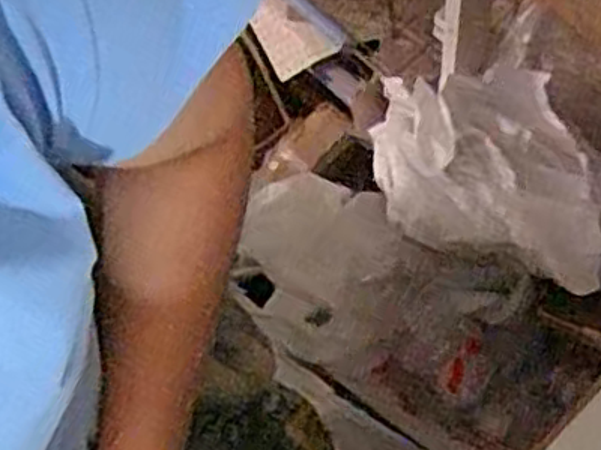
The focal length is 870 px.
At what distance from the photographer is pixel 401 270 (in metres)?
0.778

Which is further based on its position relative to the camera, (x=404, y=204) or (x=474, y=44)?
(x=474, y=44)

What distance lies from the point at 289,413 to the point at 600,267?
28.6cm

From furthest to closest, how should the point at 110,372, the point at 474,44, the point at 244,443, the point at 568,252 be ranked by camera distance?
the point at 474,44
the point at 568,252
the point at 244,443
the point at 110,372

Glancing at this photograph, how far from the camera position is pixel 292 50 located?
42.44 inches

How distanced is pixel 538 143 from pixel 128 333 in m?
0.444

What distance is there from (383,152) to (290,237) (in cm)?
12.8

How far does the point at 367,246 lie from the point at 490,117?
16.0cm

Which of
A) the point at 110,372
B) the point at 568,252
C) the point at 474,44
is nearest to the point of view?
the point at 110,372

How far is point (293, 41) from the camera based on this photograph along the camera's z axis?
1.066m

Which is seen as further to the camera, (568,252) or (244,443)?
(568,252)

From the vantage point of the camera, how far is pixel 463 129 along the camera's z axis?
73.8cm

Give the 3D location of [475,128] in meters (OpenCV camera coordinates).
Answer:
(0.152, -0.084, 0.741)

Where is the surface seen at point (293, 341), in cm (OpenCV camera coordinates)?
(-0.5, 9.9, 74.7)

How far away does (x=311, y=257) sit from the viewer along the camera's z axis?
0.762m

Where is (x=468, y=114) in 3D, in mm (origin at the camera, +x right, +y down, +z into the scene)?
(148, -98, 756)

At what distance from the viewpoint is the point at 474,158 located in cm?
73.5

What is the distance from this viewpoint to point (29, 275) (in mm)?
281

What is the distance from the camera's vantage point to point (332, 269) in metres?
0.764

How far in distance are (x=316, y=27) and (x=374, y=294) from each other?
1.301ft

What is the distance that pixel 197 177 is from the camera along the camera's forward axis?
0.449 m

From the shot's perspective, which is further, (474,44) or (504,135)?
(474,44)

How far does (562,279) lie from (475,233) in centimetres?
8.4
